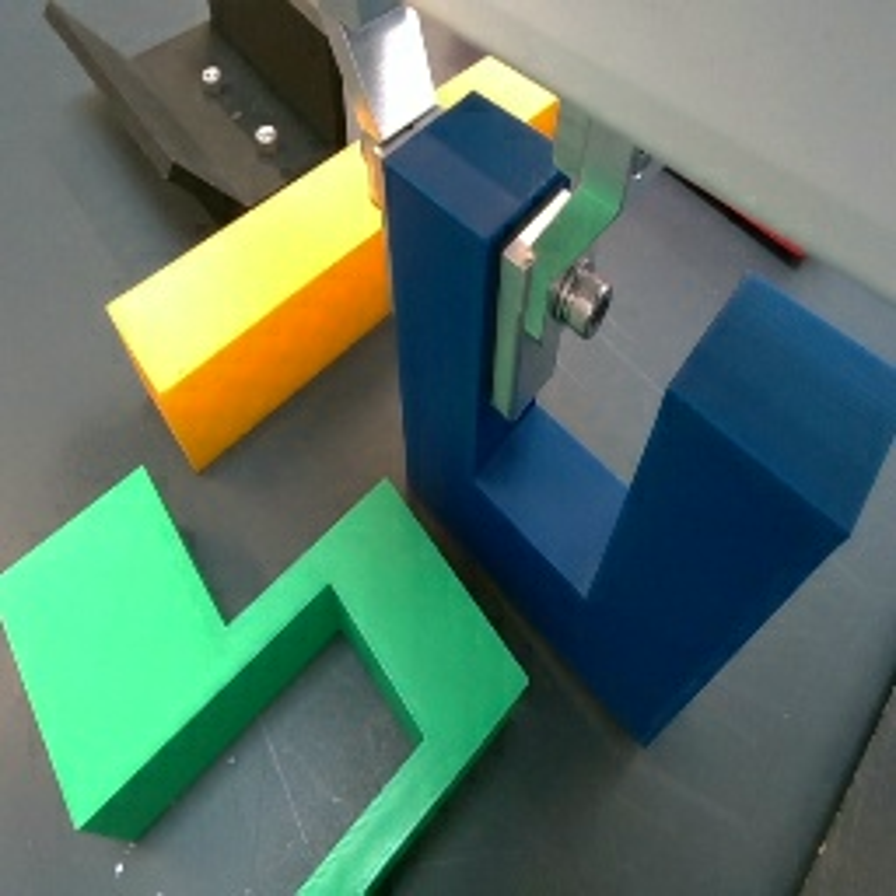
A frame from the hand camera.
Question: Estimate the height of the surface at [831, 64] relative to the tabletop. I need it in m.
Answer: 0.146 m

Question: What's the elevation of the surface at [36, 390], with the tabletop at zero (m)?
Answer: 0.000 m

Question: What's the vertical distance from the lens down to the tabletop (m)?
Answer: 0.174 m

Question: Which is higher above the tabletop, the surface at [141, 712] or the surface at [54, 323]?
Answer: the surface at [141, 712]

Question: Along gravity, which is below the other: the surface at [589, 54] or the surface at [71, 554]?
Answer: the surface at [71, 554]

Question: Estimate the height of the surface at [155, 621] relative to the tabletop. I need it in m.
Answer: 0.030 m

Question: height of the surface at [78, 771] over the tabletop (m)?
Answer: 0.030 m

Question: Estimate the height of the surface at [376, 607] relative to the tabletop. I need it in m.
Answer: 0.030 m

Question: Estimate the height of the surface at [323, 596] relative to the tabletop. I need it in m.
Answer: 0.026 m

